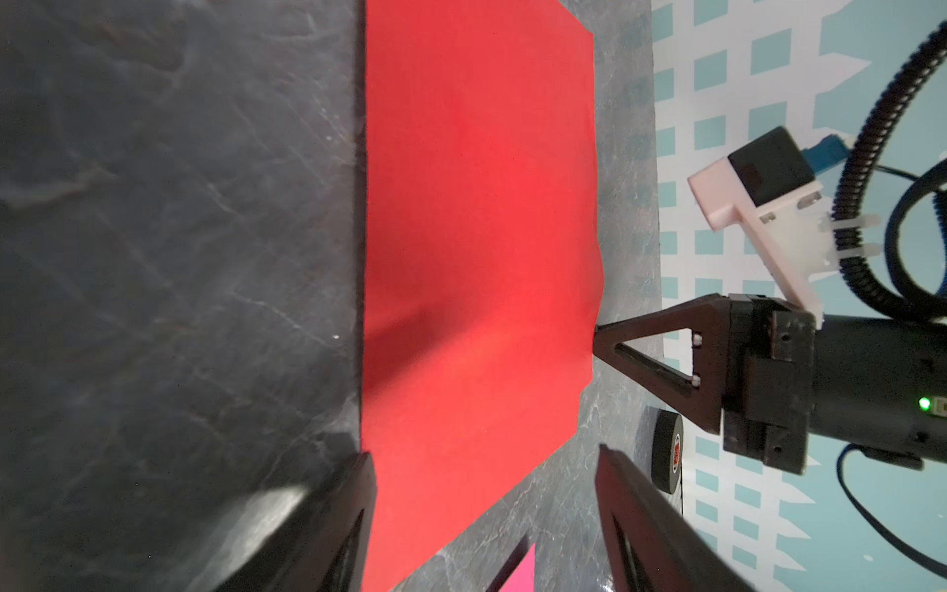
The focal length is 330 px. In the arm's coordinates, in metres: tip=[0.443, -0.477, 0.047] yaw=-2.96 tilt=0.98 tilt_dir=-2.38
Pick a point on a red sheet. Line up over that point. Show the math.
Red sheet: pixel (485, 262)
Going straight down, the gripper lands at: (416, 446)
Error right in the picture ≈ 0.032 m
Error up in the picture ≈ 0.060 m
Picture right, in the arm's axes = (cos(yaw), sin(yaw)) = (cos(-2.96), sin(-2.96)) = (-0.984, -0.181)
Picture up, in the arm's axes = (-sin(yaw), cos(yaw)) = (0.181, -0.984)
Move = error right × picture right + error up × picture up = 0.032 × (-0.984, -0.181) + 0.060 × (0.181, -0.984) = (-0.021, -0.065) m
Goal = tip + move = (0.443, -0.477) + (-0.021, -0.065) = (0.422, -0.542) m
Length of the move = √((-0.021)² + (-0.065)²) = 0.068 m
Lined up to begin with (within 0.02 m)? 0.068 ≥ 0.02, so no
